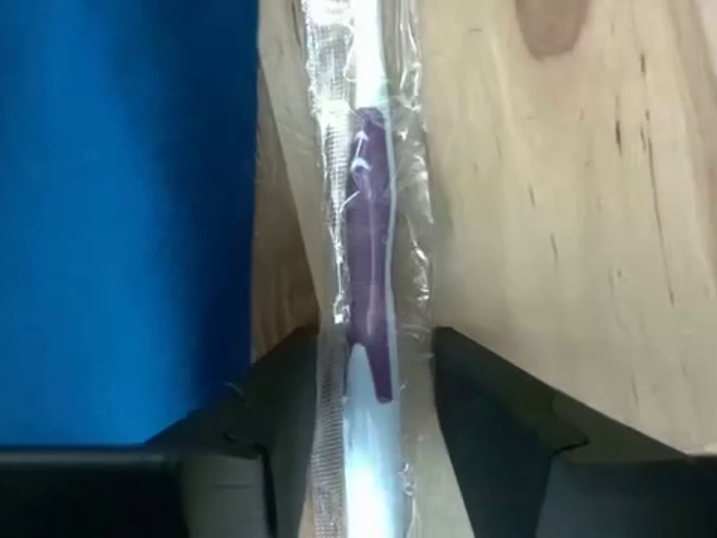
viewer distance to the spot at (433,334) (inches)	4.2
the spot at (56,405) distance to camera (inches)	3.9
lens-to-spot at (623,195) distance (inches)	4.2
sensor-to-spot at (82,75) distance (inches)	3.8
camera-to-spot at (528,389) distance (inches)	3.0
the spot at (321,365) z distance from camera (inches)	4.2
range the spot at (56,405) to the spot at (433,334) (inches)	3.3
